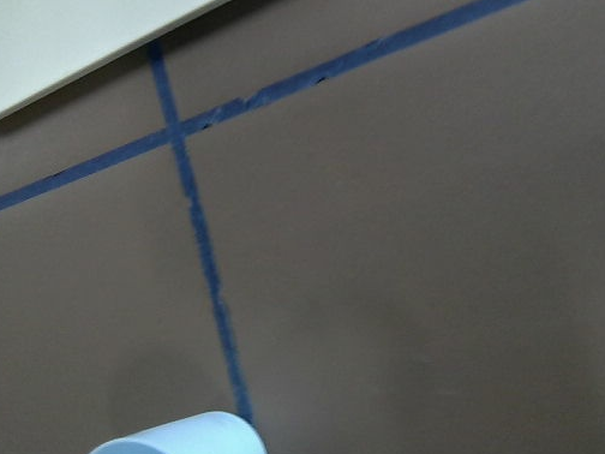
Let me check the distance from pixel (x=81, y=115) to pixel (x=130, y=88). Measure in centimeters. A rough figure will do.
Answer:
4 cm.
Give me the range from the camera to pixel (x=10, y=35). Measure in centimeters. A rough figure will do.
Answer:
38 cm.
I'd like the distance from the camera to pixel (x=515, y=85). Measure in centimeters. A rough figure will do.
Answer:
28 cm.
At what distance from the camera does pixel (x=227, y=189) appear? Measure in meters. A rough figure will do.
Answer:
0.33 m.
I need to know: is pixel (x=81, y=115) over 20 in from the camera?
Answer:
No.
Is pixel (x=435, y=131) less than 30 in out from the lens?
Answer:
Yes.
